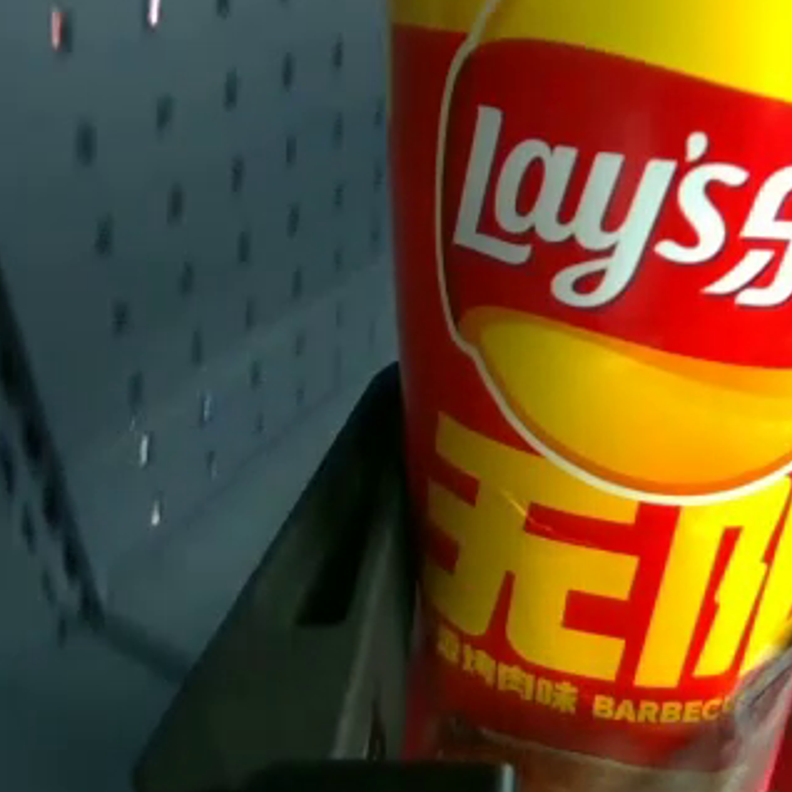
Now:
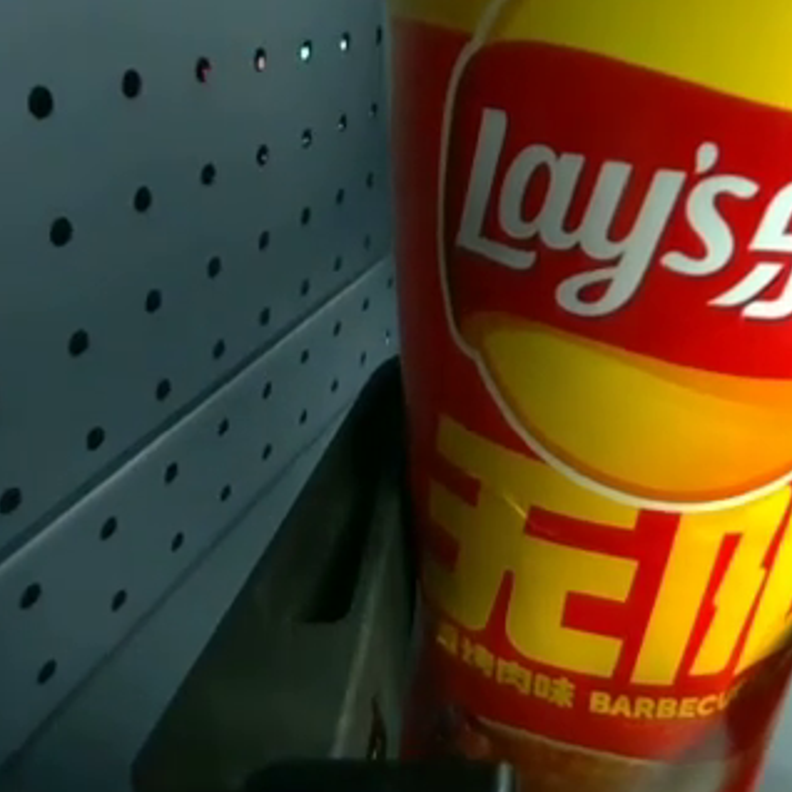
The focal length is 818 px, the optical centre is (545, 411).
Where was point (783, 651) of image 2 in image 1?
on the gripper
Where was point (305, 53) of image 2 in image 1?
hidden
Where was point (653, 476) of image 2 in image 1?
moved
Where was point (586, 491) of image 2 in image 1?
moved
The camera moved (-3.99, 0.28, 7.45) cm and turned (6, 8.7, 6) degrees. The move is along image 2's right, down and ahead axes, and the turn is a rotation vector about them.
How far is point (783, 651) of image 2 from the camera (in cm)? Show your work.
Match in image 1: it moves with the camera, so can't triangulate
Estimated depth ≈ 9.0 cm
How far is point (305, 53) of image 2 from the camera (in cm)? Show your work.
Match in image 1: hidden, so can't triangulate
Estimated depth ≈ 26.5 cm
